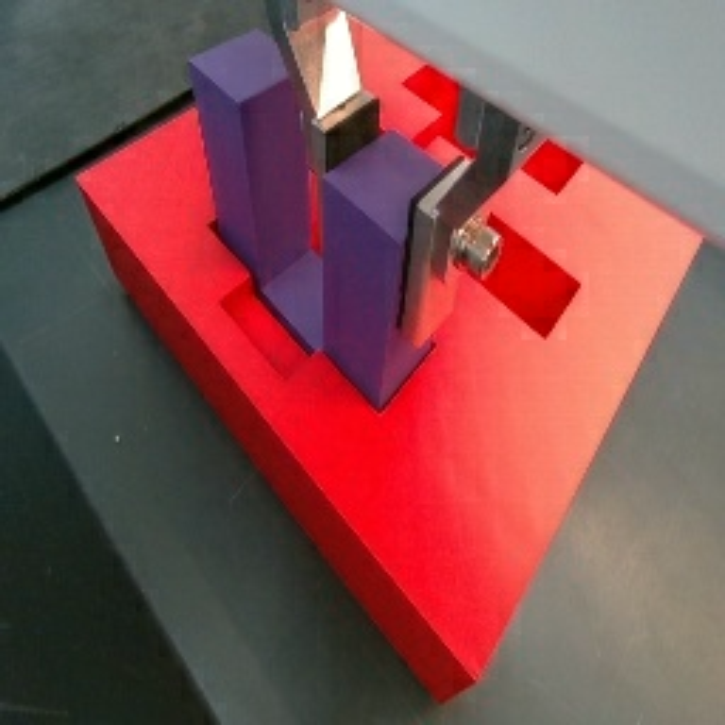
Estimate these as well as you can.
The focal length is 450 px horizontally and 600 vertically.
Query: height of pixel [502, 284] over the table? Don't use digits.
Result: three centimetres
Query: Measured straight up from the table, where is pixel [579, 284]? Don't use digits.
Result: five centimetres
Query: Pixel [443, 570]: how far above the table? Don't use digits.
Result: five centimetres
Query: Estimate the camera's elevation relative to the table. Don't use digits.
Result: nineteen centimetres
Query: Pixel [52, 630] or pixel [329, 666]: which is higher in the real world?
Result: pixel [52, 630]
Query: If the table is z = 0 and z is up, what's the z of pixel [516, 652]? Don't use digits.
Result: zero centimetres
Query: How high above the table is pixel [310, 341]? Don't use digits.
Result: four centimetres
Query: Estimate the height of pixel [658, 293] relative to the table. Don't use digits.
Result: five centimetres
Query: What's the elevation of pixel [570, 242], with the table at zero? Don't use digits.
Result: five centimetres
